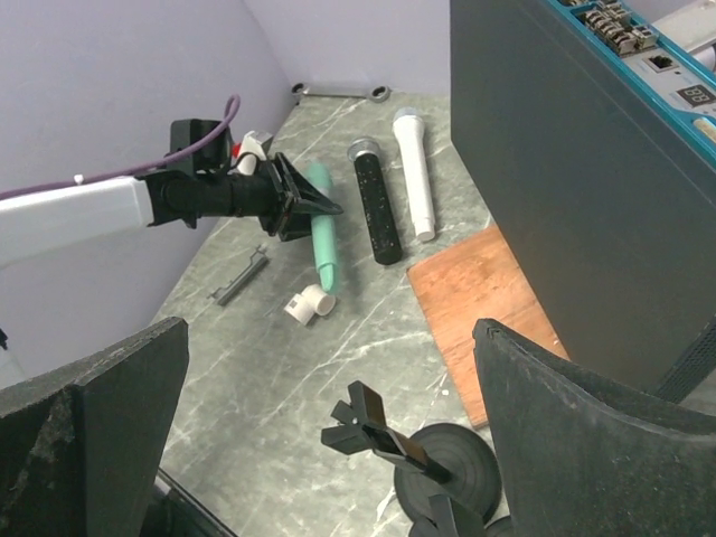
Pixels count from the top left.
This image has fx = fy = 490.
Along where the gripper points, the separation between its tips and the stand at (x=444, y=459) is 8.8 centimetres.
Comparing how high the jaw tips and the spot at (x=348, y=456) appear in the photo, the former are higher.
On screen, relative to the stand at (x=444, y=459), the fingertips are higher.
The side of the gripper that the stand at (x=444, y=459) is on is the right.
